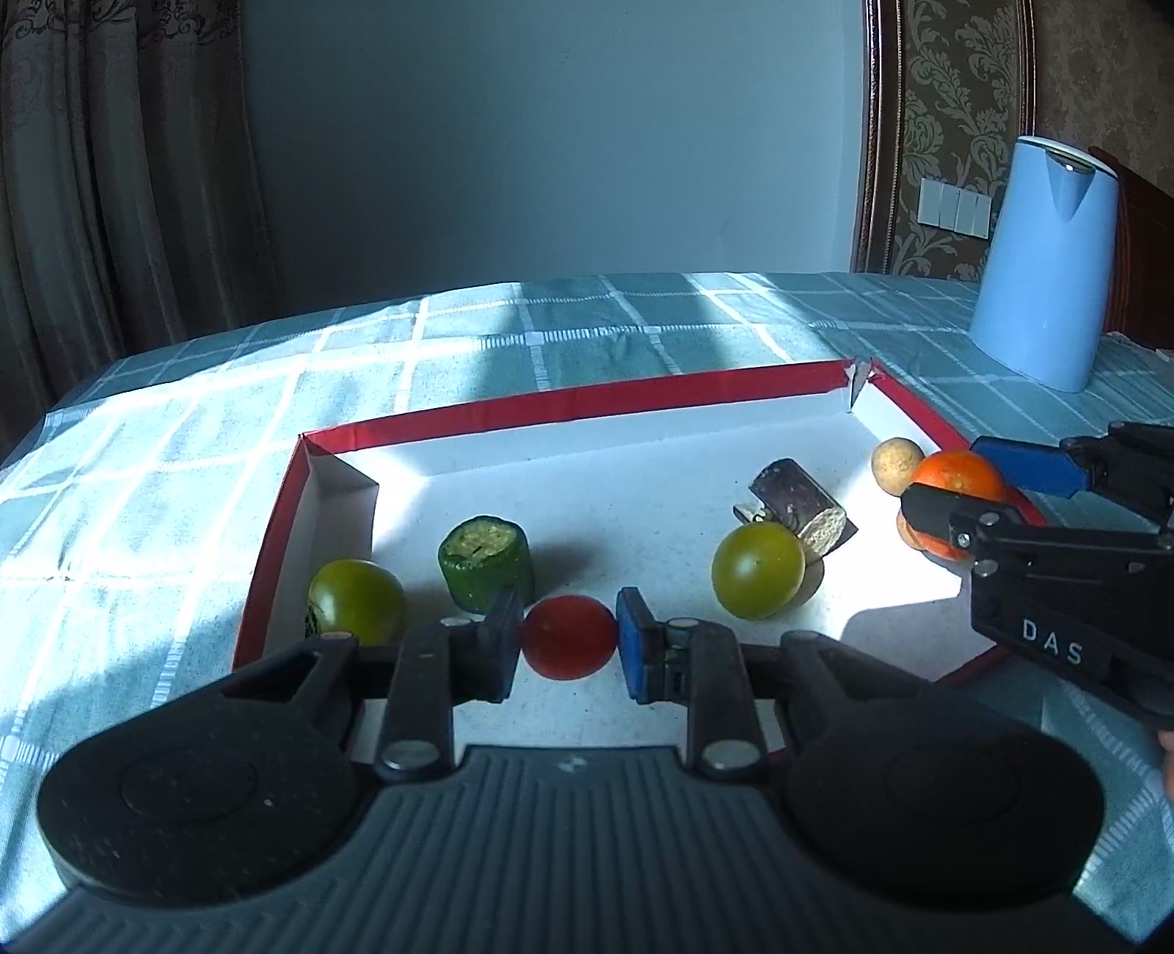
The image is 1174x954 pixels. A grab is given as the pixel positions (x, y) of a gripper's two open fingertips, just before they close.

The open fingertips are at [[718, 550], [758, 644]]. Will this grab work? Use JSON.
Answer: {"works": true}

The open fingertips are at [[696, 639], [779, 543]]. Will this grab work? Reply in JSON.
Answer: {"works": false, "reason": "blocked"}

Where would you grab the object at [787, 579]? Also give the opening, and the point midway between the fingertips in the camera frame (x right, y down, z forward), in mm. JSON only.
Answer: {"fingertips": [[690, 581], [810, 605]], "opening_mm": 47, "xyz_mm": [66, 48, 192]}

